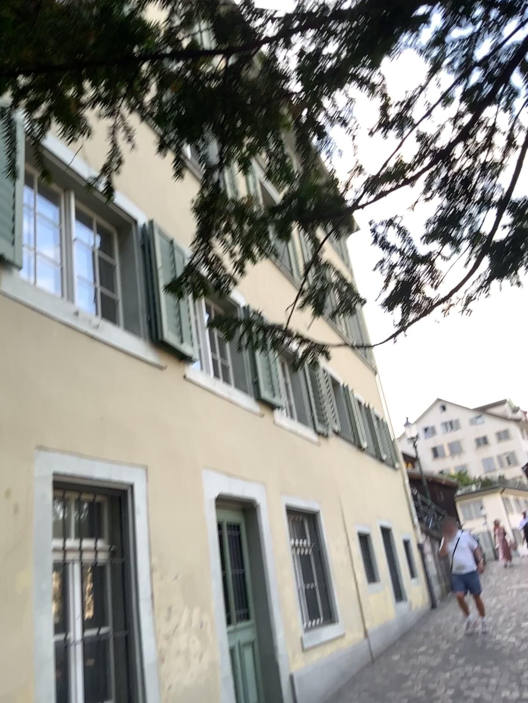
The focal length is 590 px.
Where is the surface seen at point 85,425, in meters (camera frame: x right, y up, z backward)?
(-1.21, -0.51, -3.95)

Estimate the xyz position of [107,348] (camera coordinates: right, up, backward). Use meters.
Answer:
(-1.18, 0.01, -4.41)

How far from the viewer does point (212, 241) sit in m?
1.18

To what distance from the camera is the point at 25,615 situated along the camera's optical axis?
10.0 ft

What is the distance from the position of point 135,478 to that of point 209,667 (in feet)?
5.32

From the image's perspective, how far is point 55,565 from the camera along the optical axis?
3.63 metres

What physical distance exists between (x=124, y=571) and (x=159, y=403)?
1.39 metres

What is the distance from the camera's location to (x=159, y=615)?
13.6ft

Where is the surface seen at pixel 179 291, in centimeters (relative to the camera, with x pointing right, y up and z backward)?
(-18, 12, -125)

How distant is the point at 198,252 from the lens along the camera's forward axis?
1200 millimetres

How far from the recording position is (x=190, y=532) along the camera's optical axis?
15.6ft

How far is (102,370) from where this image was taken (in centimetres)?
428

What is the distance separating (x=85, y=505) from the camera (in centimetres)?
393

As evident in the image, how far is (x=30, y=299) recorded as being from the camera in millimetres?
3730
